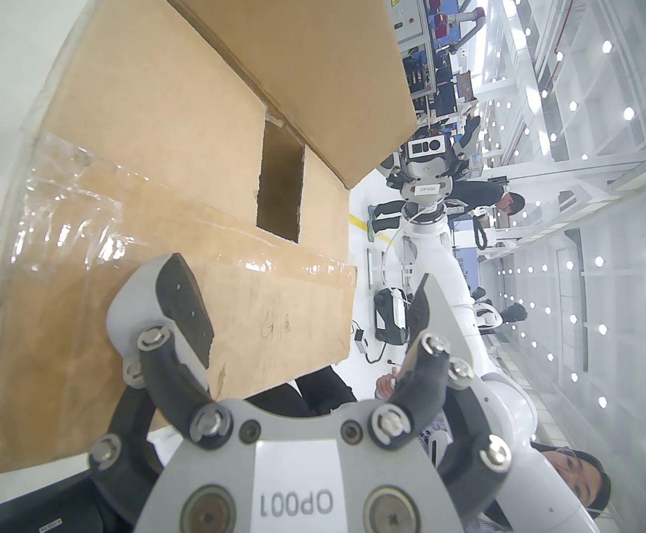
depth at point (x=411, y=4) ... 3.316 metres
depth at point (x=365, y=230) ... 3.036 metres
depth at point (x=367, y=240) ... 3.080 metres
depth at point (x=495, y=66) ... 6.415 metres
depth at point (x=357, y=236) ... 2.793 metres
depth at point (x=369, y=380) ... 2.900 metres
